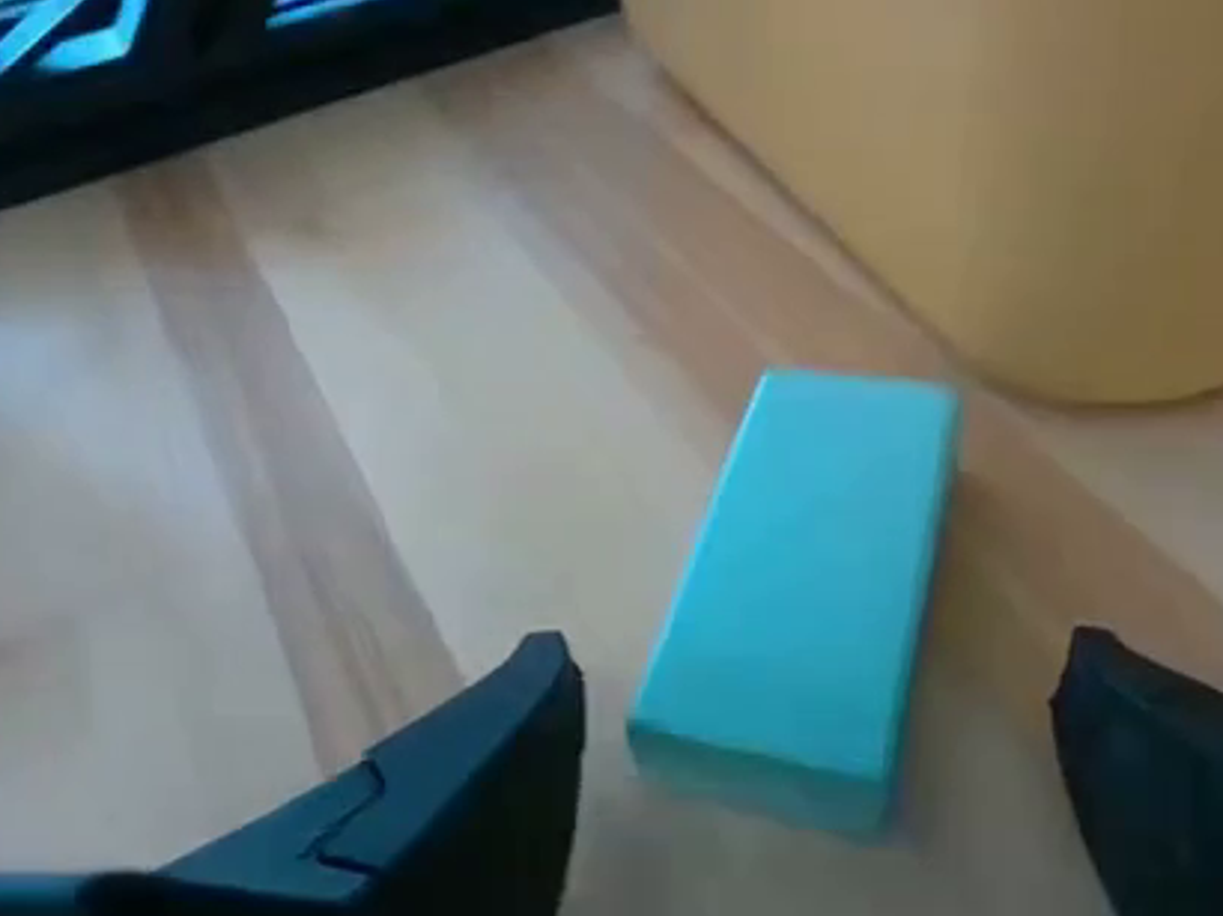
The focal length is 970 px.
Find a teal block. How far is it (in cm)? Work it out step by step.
Location: (806, 610)
Endpoints: (682, 573), (923, 613)
Apparent size = √((923 - 682)² + (613 - 573)²) = 244 px
Physical size ≈ 2.8 cm
Depth = focal length × physical size / apparent size = 970 × 2.8 / 244 = 11.1 cm
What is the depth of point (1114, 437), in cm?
14.7
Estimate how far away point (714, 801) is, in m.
0.111
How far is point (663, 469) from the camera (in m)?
0.148
